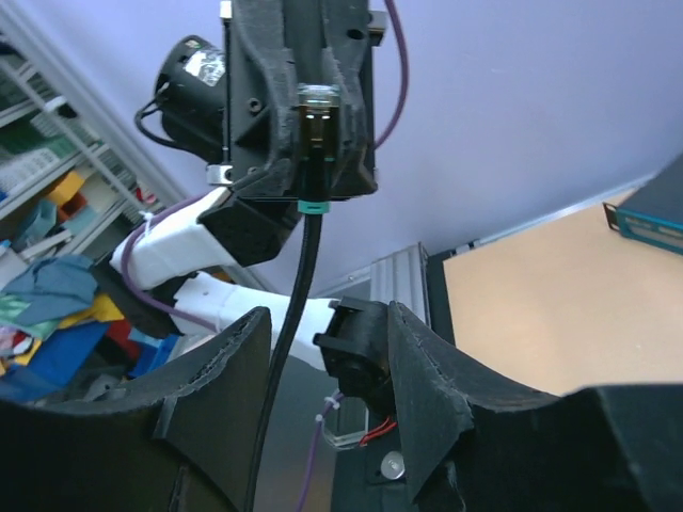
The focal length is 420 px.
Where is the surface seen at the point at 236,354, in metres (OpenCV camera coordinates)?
(-0.025, 0.023, 0.100)

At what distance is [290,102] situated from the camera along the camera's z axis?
129 millimetres

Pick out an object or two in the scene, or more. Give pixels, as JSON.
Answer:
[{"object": "black cable", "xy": [284, 352]}]

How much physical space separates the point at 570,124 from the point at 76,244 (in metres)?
2.269

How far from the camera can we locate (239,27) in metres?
0.162

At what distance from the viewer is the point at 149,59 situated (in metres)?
0.562

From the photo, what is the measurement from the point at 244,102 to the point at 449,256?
0.551 meters

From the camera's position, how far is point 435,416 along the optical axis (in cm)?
7.3

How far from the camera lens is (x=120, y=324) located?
182.8 centimetres

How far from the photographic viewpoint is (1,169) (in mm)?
1957

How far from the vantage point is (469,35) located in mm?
518

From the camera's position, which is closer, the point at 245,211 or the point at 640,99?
the point at 245,211

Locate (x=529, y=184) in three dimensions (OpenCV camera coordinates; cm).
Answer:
(27.9, -11.2, 62.7)

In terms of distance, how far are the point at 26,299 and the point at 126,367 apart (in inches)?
24.18

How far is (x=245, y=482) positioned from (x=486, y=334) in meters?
0.445

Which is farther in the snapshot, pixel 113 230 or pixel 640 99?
pixel 113 230

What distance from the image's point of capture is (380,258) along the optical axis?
2.442 feet

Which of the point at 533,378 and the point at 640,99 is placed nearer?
the point at 533,378
